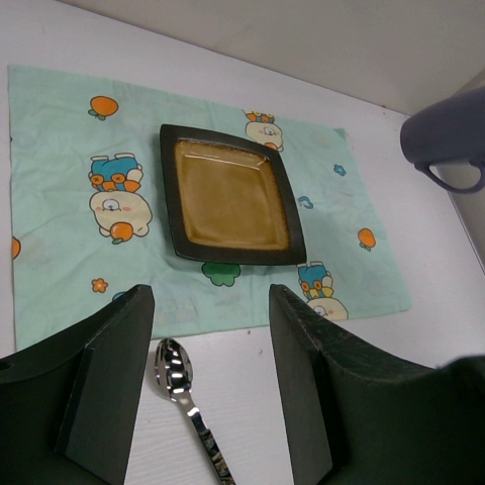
Query: Which image direction, left or right, takes a centred tool toward the cup?
Result: Right
Query: Going by the picture, should the cup be shifted right or left to make it less off-centre?
Result: Left
